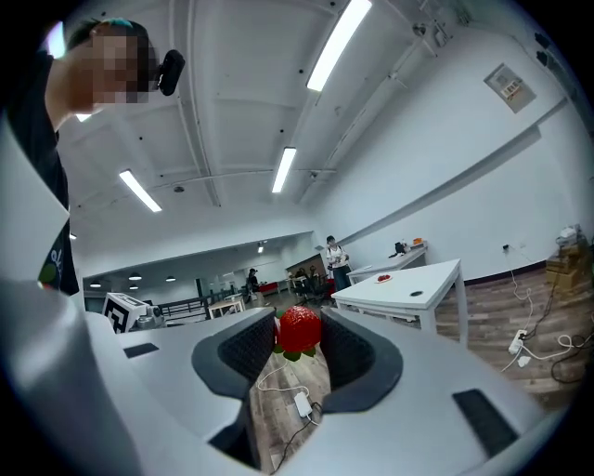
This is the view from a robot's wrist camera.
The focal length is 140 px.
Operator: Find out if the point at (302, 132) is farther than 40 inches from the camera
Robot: yes
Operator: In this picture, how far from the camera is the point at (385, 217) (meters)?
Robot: 2.31 meters
